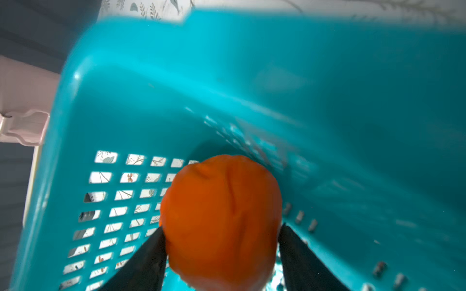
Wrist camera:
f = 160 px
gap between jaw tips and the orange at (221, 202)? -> Around 3.1 cm to the orange at (221, 202).
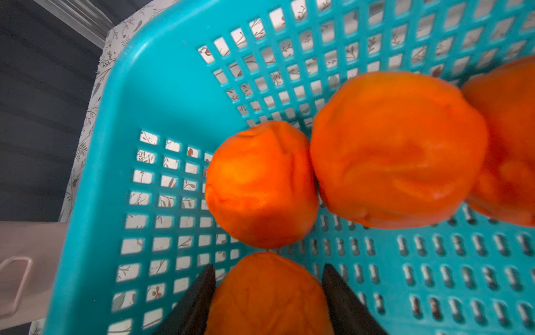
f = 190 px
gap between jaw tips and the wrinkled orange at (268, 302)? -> Around 2.7 cm to the wrinkled orange at (268, 302).
